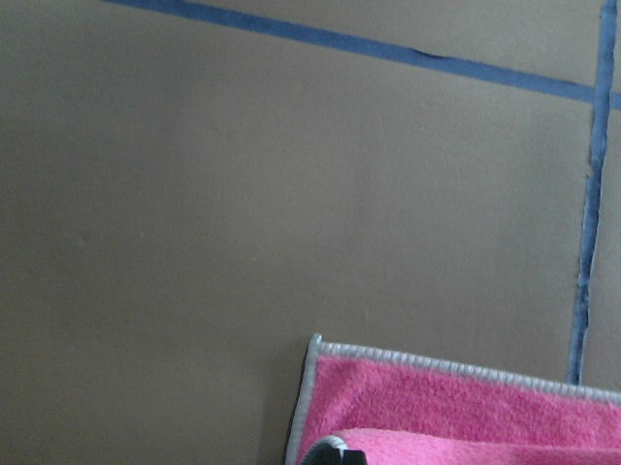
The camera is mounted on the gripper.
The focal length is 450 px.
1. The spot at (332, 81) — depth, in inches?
About 10.0 in.
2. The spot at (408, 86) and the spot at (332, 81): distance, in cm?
About 4.3 cm.
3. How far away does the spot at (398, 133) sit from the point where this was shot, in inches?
About 9.8 in.
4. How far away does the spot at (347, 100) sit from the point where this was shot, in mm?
About 251 mm.
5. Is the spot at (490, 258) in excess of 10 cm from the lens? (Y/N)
Y.
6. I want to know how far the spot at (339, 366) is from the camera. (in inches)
About 8.8 in.
